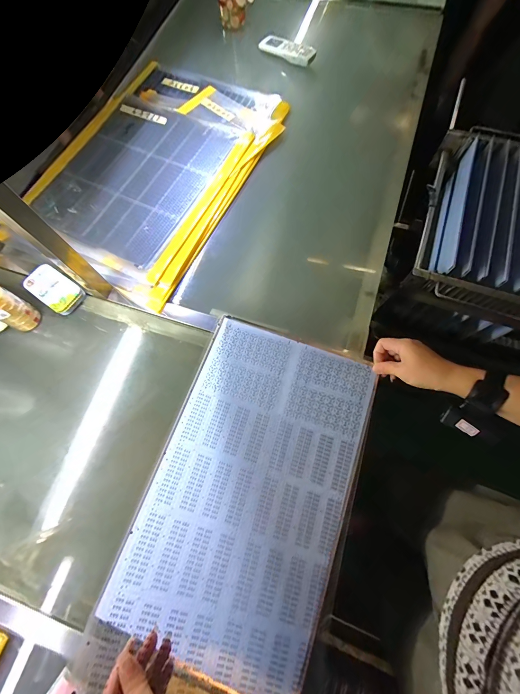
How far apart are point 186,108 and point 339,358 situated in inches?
28.16

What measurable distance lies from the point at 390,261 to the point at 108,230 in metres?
0.608

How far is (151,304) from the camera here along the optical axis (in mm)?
554

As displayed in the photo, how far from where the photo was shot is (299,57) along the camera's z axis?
72.4cm

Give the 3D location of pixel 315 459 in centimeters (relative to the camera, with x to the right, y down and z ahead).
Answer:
(8.9, 18.1, 46.2)

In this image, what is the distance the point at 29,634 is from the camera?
41.5 cm

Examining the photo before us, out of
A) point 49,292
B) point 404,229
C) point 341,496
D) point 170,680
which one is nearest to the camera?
point 170,680

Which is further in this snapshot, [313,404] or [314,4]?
[314,4]

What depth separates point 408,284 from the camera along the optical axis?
581 mm

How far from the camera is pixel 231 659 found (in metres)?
0.357

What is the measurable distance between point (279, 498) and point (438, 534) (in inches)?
10.04

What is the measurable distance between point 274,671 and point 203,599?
0.408ft

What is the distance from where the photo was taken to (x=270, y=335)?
1.714 ft

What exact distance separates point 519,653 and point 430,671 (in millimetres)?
240

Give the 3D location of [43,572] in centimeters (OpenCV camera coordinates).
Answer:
(-33.1, 34.5, 43.9)

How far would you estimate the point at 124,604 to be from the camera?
1.099 ft

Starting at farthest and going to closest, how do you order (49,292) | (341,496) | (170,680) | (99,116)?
1. (99,116)
2. (49,292)
3. (341,496)
4. (170,680)

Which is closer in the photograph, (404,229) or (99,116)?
(99,116)

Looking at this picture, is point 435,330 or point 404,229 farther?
point 404,229

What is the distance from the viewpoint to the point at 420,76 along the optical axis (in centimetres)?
73.5

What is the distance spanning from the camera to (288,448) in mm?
466

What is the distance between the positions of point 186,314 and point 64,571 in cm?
45.5

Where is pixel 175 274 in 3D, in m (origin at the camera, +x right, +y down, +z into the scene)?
(-0.167, -0.145, 0.571)
